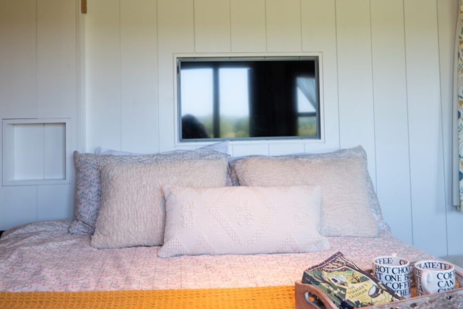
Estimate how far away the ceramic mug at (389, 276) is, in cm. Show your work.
Edges: (395, 254), (395, 293)
Physical span: about 10.1 cm
Apparent span = 293 - 254 = 39 px
Focal length: about 450 px
Depth = focal length * physical span / apparent span = 450 * 10.1 / 39 = 116.5 cm
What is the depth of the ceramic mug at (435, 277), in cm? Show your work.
Edges: (413, 277), (456, 277)
Physical span: about 10.3 cm
Apparent span = 456 - 413 = 43 px
Depth = focal length * physical span / apparent span = 450 * 10.3 / 43 = 107.8 cm
